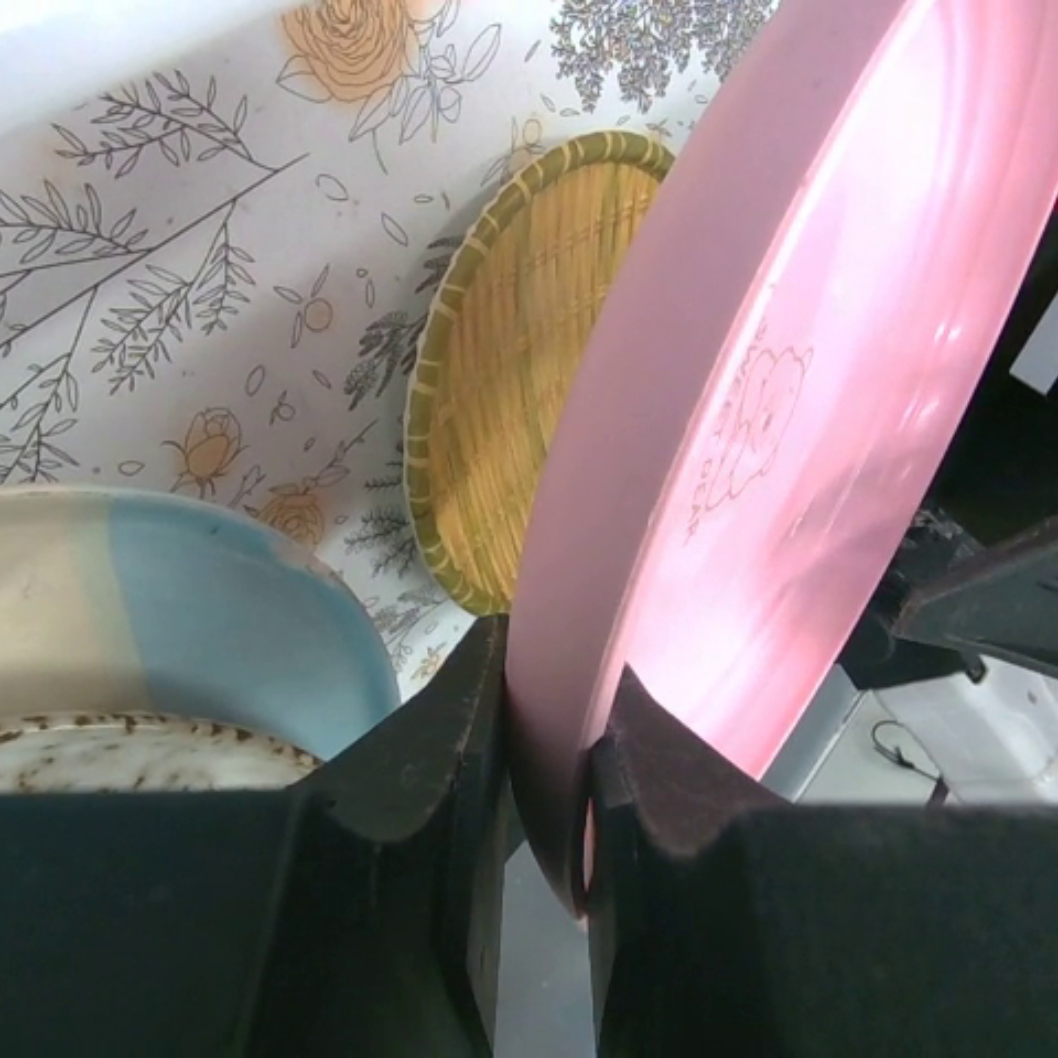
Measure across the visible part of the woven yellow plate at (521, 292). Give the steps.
True size ~ 14.2 cm
Opposite edges: (429, 567), (588, 135)
Size in pixels = sqrt((588 - 429)**2 + (567 - 135)**2) = 460 px
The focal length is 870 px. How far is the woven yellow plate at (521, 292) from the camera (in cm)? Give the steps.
Distance from the camera = focal length * true size / size in pixels = 870 * 14.2 / 460 = 26.9 cm
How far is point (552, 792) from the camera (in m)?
0.107
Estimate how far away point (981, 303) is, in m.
0.219
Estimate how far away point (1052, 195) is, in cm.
19.9
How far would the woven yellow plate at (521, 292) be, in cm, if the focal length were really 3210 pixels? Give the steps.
Distance from the camera = focal length * true size / size in pixels = 3210 * 14.2 / 460 = 99.1 cm
